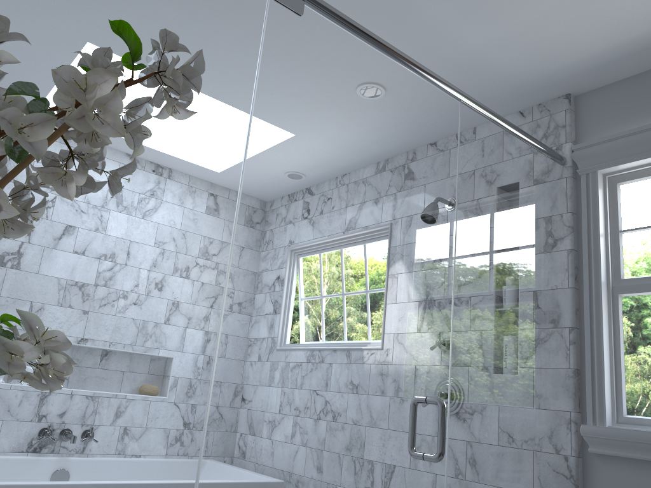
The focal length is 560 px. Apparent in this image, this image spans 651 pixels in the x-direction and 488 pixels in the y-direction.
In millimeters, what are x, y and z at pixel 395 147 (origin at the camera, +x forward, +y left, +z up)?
(6092, -752, 1048)

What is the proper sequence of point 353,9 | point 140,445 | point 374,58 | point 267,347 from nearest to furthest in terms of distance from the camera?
point 353,9
point 140,445
point 267,347
point 374,58

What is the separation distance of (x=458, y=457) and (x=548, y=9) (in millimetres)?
3241

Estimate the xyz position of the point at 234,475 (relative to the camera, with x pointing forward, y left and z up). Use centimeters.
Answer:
(447, 72, -184)

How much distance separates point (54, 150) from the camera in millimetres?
5677

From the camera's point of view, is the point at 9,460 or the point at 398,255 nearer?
the point at 9,460

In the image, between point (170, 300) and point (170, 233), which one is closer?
point (170, 300)

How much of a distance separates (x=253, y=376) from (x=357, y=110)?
287cm

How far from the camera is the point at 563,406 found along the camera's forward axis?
184 inches

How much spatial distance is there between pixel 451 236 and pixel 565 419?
190 centimetres

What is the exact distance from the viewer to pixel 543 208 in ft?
19.0

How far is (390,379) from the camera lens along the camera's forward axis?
15.2 ft

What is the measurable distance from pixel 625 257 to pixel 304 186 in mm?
11190

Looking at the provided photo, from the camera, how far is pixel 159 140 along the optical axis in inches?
237

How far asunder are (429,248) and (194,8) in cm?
319

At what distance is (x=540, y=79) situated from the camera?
8.01 feet

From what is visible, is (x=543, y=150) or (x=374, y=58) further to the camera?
(x=374, y=58)

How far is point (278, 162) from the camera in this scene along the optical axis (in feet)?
19.9

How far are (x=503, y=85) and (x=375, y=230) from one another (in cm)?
324

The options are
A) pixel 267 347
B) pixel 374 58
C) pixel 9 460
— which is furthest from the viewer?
pixel 374 58

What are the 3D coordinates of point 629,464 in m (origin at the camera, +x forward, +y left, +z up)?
(2.00, -1.08, -0.78)

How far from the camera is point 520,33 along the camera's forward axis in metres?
2.16

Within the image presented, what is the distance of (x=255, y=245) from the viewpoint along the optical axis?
6179 mm
